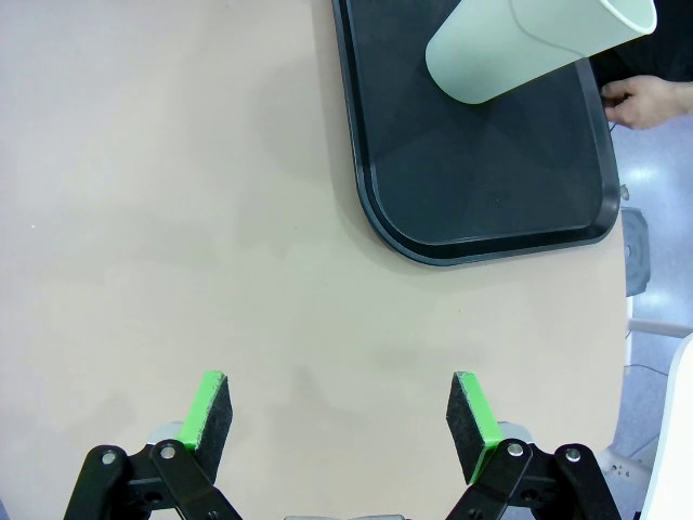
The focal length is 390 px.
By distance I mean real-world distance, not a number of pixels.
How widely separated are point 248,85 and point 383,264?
0.16 meters

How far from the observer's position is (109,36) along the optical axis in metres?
0.22

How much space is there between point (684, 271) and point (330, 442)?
237.6 cm

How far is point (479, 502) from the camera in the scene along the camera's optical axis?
0.07 meters

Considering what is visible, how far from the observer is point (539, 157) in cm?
29.6

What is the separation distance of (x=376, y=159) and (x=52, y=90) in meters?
0.25

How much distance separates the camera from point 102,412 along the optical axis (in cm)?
22.3

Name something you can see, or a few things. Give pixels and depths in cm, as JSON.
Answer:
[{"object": "tumbler", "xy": [536, 42], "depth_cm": 17.1}]

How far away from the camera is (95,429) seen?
0.725 feet

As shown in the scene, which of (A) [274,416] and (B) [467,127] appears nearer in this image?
(A) [274,416]

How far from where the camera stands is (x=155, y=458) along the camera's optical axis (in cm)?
8.0

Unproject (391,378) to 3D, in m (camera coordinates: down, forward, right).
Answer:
(0.079, 0.272, 0.031)

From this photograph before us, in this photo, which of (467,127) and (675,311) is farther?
(675,311)

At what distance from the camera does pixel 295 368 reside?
10.07 inches

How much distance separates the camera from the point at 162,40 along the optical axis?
228 millimetres

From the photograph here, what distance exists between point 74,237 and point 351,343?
0.21 metres

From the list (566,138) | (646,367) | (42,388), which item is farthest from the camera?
(646,367)

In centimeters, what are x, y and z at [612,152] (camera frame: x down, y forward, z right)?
(-11.5, 31.2, 26.2)
